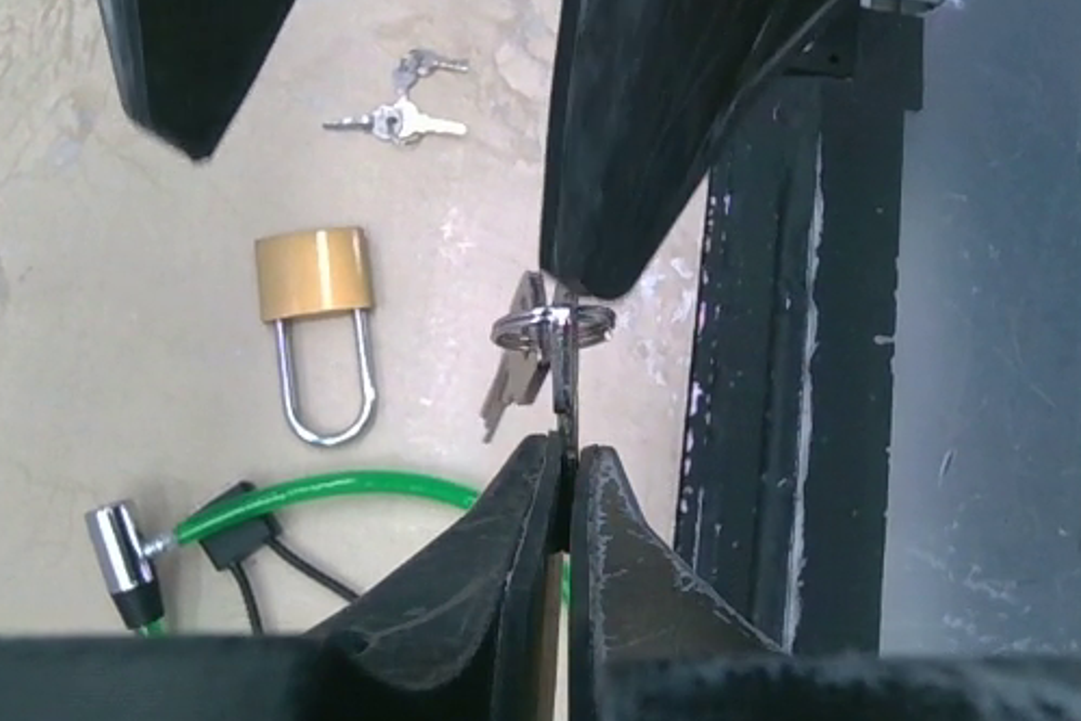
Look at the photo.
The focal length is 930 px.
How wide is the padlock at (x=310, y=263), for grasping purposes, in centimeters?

4.7 cm.

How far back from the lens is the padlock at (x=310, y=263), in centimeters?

48.7 cm.

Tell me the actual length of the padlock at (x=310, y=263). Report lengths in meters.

0.113 m.

